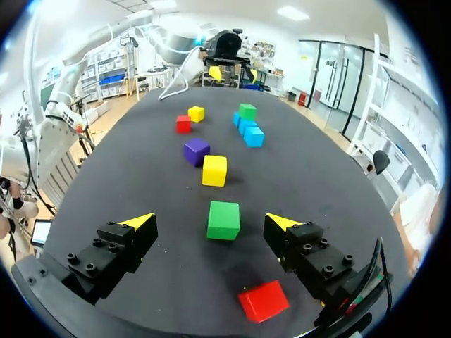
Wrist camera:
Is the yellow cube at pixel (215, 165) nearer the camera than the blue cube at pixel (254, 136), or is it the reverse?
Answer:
The yellow cube.
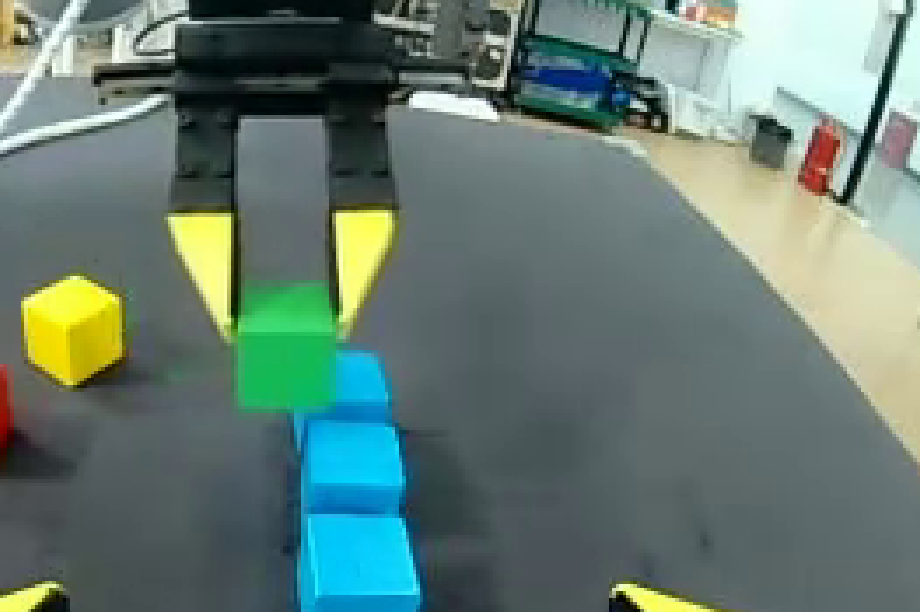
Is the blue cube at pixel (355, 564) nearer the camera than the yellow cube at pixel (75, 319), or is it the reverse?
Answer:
The blue cube.
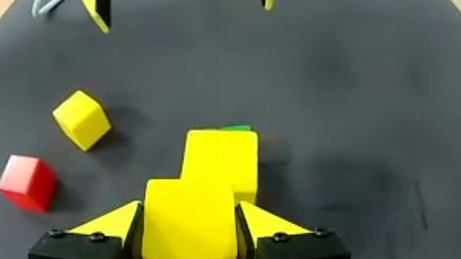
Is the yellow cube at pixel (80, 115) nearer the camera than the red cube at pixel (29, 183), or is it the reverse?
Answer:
The red cube.
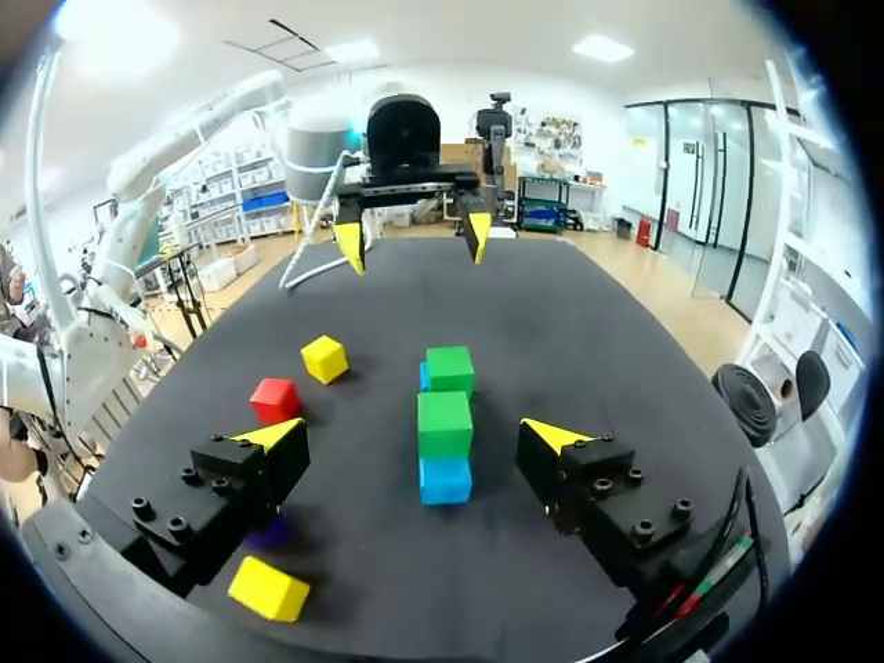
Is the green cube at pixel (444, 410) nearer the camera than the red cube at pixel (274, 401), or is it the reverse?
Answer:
The green cube.
